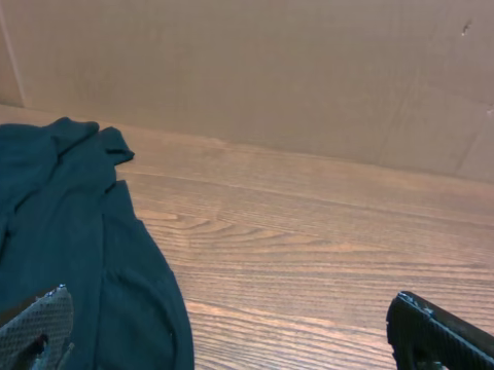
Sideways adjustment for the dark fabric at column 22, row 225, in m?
The off-center distance of the dark fabric at column 22, row 225 from the gripper centerline is 0.209 meters to the left.
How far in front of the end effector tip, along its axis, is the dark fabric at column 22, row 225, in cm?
To be level with the dark fabric at column 22, row 225, the gripper must still advance 20.8 centimeters.
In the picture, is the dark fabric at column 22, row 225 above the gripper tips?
Yes.
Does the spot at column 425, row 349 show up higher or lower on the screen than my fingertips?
The spot at column 425, row 349 is lower in the photo.
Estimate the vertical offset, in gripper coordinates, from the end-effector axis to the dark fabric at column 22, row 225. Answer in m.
The TCP, moving up or down in the tool frame to center on the dark fabric at column 22, row 225, needs to go 0.109 meters down.
